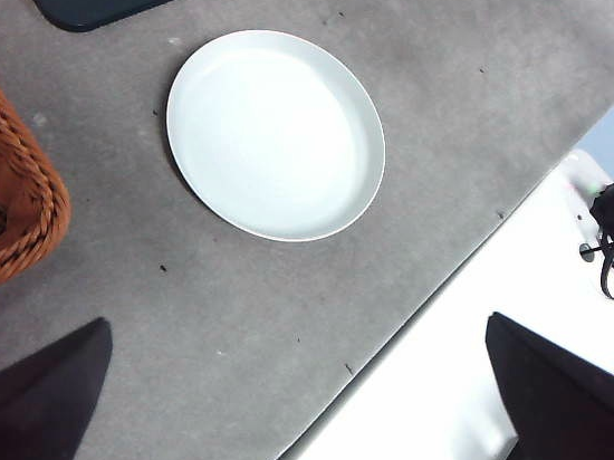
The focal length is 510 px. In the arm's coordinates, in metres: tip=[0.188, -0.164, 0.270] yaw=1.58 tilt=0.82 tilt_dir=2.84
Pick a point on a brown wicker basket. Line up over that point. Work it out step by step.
Brown wicker basket: pixel (0, 194)
Going straight down, the gripper lands at: (186, 395)
Error right in the image ≈ -0.128 m
Error up in the image ≈ 0.114 m
Image right, in the arm's axes = (cos(yaw), sin(yaw)) = (cos(1.58), sin(1.58)) = (-0.009, 1.000)
Image up, in the arm's axes = (-sin(yaw), cos(yaw)) = (-1.000, -0.009)
Move = error right × image right + error up × image up = -0.128 × (-0.009, 1.000) + 0.114 × (-1.000, -0.009) = (-0.113, -0.129) m
Target = tip + move = (0.188, -0.164) + (-0.113, -0.129) = (0.075, -0.293) m
Length of the move = √((-0.113)² + (-0.129)²) = 0.171 m
Lined up already (within 0.02 m)? 0.171 ≥ 0.02, so no
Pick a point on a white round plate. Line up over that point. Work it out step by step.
White round plate: pixel (276, 136)
Going straight down, the gripper lands at: (186, 395)
Error right in the image ≈ 0.055 m
Error up in the image ≈ 0.205 m
Image right, in the arm's axes = (cos(yaw), sin(yaw)) = (cos(1.58), sin(1.58)) = (-0.009, 1.000)
Image up, in the arm's axes = (-sin(yaw), cos(yaw)) = (-1.000, -0.009)
Move = error right × image right + error up × image up = 0.055 × (-0.009, 1.000) + 0.205 × (-1.000, -0.009) = (-0.205, 0.053) m
Target = tip + move = (0.188, -0.164) + (-0.205, 0.053) = (-0.017, -0.111) m
Length of the move = √((-0.205)² + 0.053²) = 0.212 m
Lined up already (within 0.02 m)? 0.212 ≥ 0.02, so no
